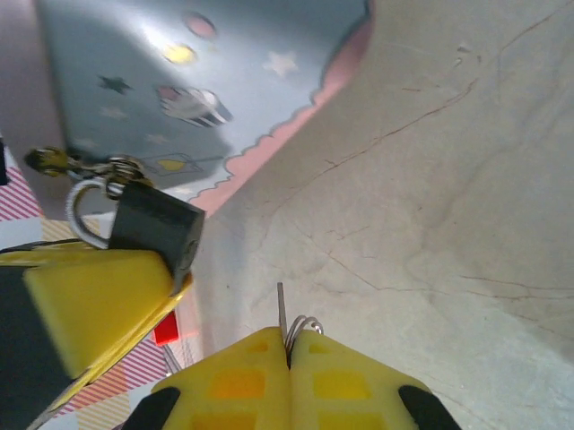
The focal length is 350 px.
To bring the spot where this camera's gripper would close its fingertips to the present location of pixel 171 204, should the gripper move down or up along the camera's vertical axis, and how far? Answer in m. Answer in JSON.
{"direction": "up", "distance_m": 0.039}

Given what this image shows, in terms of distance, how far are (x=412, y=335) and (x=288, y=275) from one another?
0.08 meters

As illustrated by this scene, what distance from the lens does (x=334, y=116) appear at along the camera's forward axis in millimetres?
139

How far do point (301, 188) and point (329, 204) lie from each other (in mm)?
21

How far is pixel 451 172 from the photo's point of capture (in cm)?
9.9

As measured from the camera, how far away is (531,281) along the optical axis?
85 mm

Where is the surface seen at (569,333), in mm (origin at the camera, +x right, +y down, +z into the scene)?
(65, 27, 80)

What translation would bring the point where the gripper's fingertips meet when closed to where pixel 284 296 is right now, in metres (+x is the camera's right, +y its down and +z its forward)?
(0.000, 0.010, 0.106)

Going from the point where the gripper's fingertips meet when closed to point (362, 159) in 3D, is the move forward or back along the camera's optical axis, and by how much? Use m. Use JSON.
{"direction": "forward", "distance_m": 0.036}

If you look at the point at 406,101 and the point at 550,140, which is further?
the point at 406,101

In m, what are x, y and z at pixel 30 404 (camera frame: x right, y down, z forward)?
(-0.074, 0.055, 0.102)

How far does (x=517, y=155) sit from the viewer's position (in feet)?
0.27

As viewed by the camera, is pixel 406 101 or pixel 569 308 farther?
pixel 406 101

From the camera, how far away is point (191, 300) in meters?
0.41

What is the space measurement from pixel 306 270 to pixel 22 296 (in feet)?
0.38

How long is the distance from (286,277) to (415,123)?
0.375 ft

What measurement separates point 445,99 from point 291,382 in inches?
3.26

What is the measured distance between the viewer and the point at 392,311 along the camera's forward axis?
0.418 feet

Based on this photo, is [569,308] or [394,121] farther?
[394,121]

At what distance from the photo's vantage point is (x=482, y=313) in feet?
0.32

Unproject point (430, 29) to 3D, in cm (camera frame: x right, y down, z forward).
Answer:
(4.1, -5.2, 9.8)

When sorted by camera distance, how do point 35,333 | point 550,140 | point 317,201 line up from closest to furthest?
point 550,140 → point 35,333 → point 317,201

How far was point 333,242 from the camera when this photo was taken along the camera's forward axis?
0.15m

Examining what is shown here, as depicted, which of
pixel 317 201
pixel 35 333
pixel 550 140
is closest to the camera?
pixel 550 140

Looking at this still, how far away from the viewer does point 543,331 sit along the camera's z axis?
0.276 feet

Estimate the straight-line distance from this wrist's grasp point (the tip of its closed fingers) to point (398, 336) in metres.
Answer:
0.05

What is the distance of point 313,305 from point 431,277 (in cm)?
7.6
